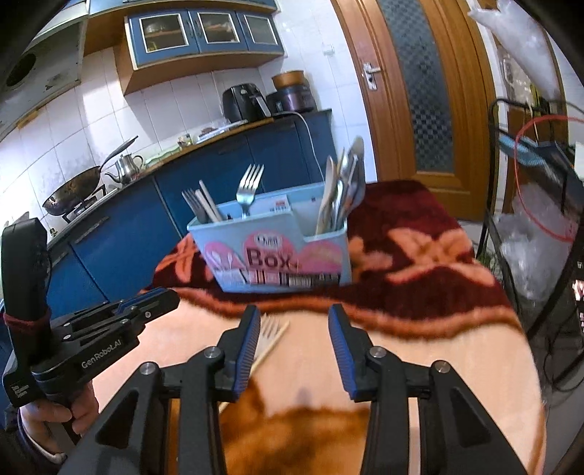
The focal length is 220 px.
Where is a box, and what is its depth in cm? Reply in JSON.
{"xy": [272, 251], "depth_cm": 24.6}
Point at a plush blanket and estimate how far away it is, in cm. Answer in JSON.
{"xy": [422, 297], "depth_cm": 20.4}
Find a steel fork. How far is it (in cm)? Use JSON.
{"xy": [250, 182], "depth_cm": 28.5}
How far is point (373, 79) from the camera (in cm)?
93.8
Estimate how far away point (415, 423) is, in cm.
11.2
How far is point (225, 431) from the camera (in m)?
0.143
